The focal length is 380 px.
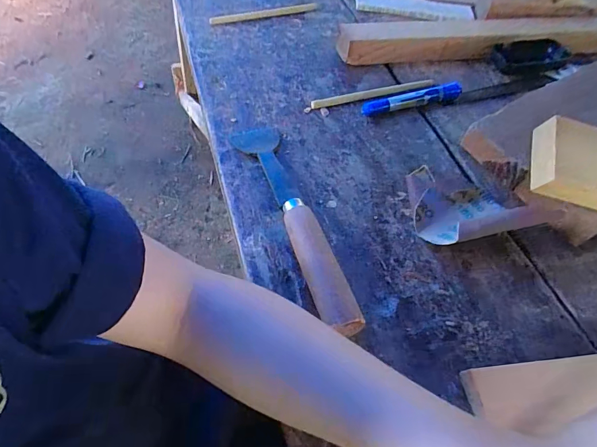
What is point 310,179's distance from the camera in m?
0.414

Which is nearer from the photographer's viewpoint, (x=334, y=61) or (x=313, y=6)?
(x=334, y=61)

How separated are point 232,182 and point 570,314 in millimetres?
346

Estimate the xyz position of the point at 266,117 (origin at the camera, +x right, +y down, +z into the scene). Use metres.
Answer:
(-0.040, -0.132, 0.471)

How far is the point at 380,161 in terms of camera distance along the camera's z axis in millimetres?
435

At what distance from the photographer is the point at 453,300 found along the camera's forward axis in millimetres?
341

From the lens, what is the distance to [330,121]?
46.9 centimetres

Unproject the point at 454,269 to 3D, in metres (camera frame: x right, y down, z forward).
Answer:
(0.148, 0.043, 0.358)

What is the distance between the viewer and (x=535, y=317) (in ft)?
1.103

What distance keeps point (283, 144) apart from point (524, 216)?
25.9 cm

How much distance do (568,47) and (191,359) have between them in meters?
0.664

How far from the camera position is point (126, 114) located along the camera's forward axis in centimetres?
149.7

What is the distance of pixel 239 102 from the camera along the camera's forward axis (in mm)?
485

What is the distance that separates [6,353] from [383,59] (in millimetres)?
523

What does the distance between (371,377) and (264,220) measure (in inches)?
8.43

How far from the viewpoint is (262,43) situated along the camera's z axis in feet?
1.834

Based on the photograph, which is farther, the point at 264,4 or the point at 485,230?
the point at 264,4

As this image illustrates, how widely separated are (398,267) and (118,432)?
273 millimetres

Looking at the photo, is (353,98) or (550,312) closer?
(550,312)

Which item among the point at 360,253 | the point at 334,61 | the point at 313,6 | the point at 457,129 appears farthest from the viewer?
the point at 313,6

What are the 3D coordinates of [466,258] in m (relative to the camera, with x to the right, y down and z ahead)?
(0.162, 0.034, 0.365)

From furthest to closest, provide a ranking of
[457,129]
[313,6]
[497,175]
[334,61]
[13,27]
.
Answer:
[13,27] → [313,6] → [334,61] → [457,129] → [497,175]

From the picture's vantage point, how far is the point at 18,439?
21.2cm
